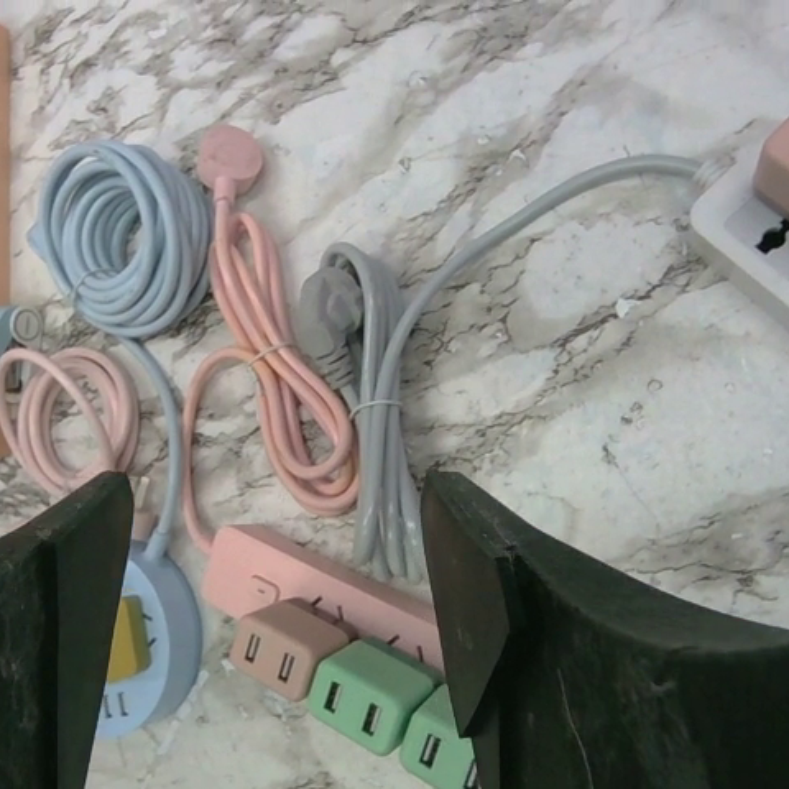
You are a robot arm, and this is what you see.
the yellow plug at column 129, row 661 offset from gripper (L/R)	89 mm left
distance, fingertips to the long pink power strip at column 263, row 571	221 mm
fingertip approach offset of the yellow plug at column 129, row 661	53 mm
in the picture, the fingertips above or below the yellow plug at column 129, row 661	above
